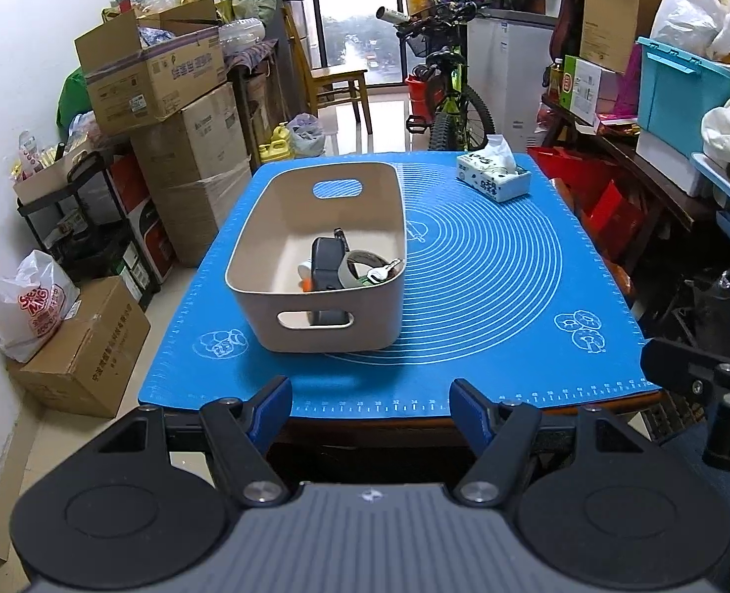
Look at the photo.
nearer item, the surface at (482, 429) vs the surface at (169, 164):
The surface at (482, 429)
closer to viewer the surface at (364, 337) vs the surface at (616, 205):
The surface at (364, 337)
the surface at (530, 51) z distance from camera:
1.25m
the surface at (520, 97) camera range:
1.42m
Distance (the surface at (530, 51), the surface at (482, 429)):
1.76m
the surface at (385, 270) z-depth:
0.51m
